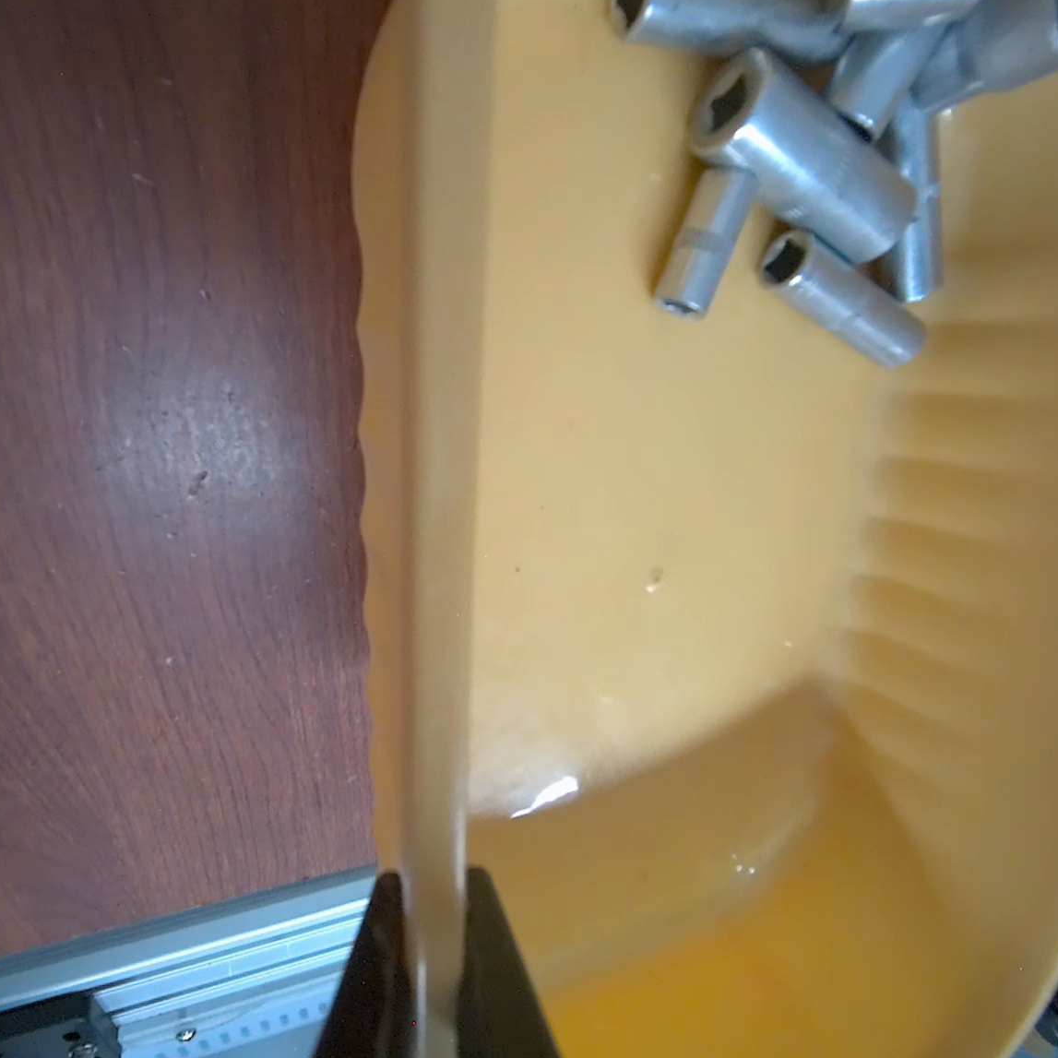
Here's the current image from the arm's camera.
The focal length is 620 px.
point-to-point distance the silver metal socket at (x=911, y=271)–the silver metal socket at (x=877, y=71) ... 1.8 inches.
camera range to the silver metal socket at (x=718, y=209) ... 4.7 inches.
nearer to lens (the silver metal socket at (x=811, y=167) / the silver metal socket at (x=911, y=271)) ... The silver metal socket at (x=811, y=167).
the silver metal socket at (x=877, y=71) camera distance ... 4.5 inches.
